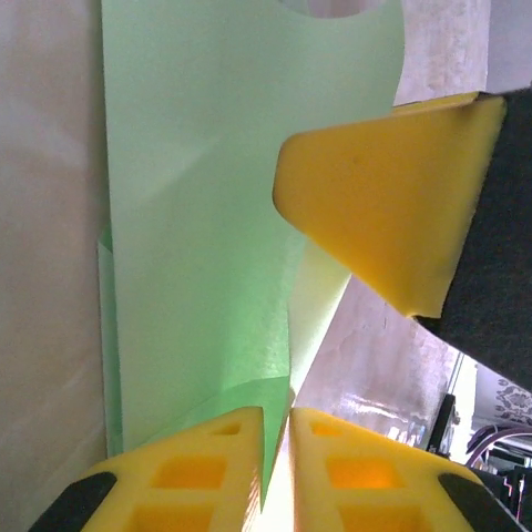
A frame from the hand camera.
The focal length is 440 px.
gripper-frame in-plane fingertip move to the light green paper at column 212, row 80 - 1.5 cm to the left / 6.7 cm up.
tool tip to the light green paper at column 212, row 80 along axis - 4.0 cm.
